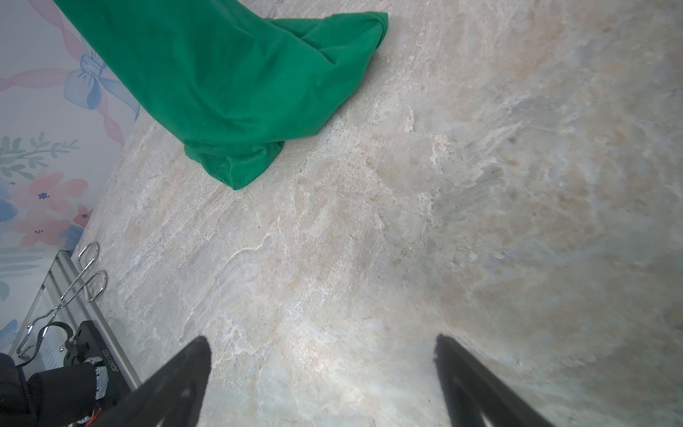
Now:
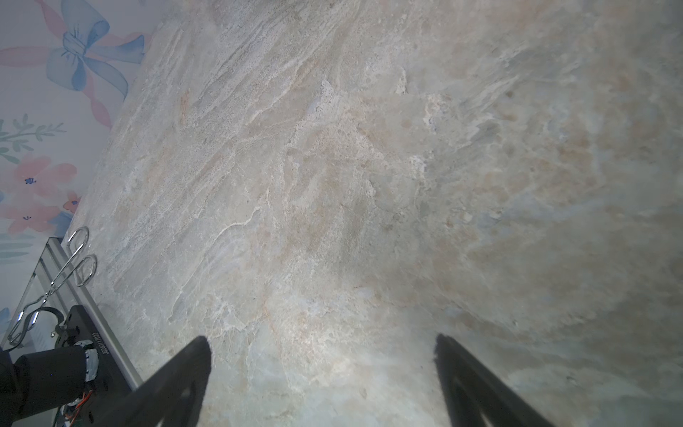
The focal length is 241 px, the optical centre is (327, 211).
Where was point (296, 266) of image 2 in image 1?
[307, 294]
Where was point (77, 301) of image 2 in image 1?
[87, 317]
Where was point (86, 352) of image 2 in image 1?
[97, 370]
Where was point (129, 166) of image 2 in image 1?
[141, 184]
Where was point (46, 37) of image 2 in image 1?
[65, 59]
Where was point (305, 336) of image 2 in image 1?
[315, 364]
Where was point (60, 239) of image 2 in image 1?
[70, 252]
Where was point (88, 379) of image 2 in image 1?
[97, 397]
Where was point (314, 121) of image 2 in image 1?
[325, 153]
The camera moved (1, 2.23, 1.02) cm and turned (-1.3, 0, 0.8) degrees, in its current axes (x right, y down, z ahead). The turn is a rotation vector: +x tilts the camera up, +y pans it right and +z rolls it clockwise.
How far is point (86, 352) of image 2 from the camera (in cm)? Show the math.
Same point in image 1: (97, 370)
Lens distortion: small, but non-square pixels can throw off triangulation
Depth by eye ≈ 30.7 cm
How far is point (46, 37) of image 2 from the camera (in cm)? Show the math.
Same point in image 1: (65, 59)
Lens distortion: small, but non-square pixels can throw off triangulation
Depth by eye ≈ 39.7 cm
